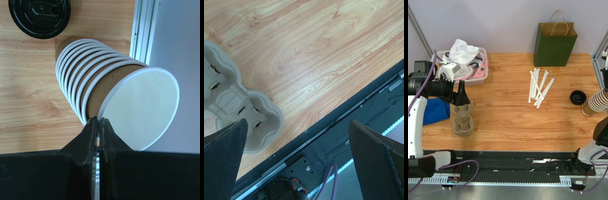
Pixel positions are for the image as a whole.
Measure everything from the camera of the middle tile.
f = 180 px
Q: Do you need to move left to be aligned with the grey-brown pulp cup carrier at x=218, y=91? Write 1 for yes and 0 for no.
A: 1
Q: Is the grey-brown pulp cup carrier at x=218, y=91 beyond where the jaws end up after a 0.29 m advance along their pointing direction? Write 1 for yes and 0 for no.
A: 0
